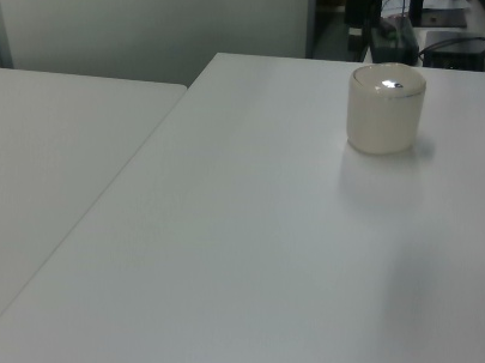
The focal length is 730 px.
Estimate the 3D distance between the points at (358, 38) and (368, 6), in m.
0.04
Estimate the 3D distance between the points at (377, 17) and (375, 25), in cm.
1.3
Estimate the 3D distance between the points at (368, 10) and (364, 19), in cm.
1.9
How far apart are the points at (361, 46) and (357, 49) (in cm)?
0.7
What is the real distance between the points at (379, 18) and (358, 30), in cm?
10.1
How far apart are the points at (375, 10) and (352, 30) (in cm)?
9.9
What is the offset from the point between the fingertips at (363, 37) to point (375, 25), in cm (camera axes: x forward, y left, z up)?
2.6, -2.4, 2.5
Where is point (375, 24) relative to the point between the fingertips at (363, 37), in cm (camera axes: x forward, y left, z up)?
2.5, -2.4, 2.7
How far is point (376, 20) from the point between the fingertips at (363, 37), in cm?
4.5
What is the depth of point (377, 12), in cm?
105.2
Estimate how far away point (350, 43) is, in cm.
99.4
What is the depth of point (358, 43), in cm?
98.8
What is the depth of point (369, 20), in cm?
106.4
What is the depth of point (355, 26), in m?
0.97
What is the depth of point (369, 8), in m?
0.97
